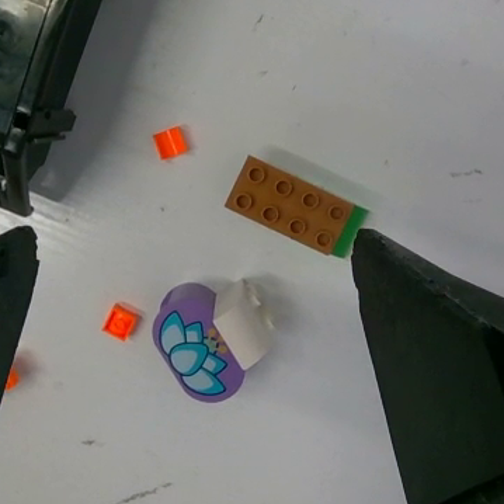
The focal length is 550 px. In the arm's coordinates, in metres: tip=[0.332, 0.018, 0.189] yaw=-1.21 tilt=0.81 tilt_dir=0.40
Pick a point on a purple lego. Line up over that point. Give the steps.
Purple lego: pixel (193, 348)
Going straight down, the gripper lands at: (218, 181)
Gap right in the picture ≈ -0.013 m
Gap up in the picture ≈ -0.090 m
Picture right, in the arm's axes = (cos(yaw), sin(yaw)) = (cos(-1.21), sin(-1.21)) = (0.353, -0.936)
Picture up, in the arm's axes = (-sin(yaw), cos(yaw)) = (0.936, 0.353)
Move = gap right · picture right + gap up · picture up = -0.013 · (0.353, -0.936) + (-0.090) · (0.936, 0.353) = (-0.089, -0.020) m
New position = tip + move = (0.332, 0.018) + (-0.089, -0.020) = (0.243, -0.002) m
Length of the move = √((-0.089)² + (-0.020)²) = 0.091 m
Lined up to begin with (within 0.02 m)? 0.091 ≥ 0.02, so no
